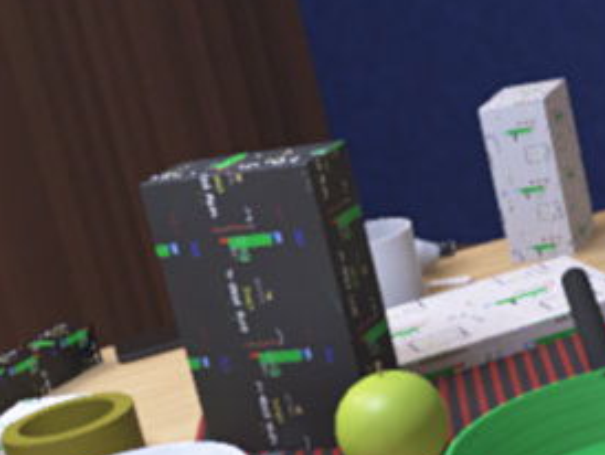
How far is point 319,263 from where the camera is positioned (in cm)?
130.5

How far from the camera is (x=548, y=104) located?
1.696m

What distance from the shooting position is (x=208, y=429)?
54.99 inches

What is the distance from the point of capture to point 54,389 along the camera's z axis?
1.694 metres

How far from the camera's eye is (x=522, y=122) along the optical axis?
169.3 cm

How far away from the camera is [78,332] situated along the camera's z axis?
1.726 metres

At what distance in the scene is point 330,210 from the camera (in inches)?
51.43
